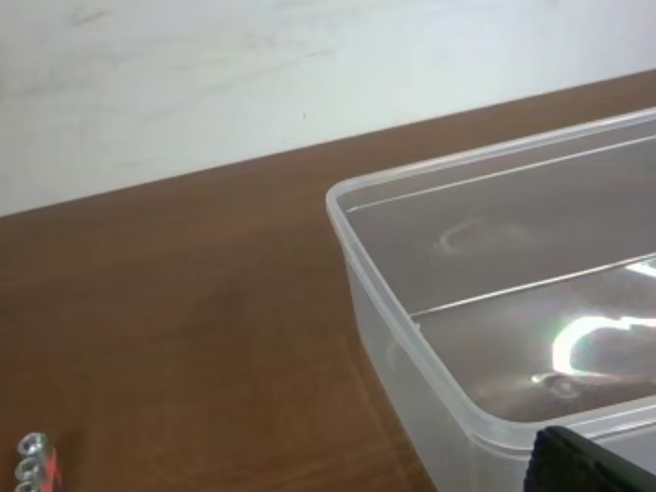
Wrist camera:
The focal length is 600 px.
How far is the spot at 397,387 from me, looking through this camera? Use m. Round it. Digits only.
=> 0.29
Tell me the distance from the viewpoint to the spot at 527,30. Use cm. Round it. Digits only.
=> 65
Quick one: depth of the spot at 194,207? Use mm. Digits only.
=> 550
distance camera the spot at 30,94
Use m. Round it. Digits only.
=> 0.53
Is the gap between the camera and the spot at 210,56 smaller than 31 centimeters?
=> no
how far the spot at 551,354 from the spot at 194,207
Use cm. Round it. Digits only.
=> 33
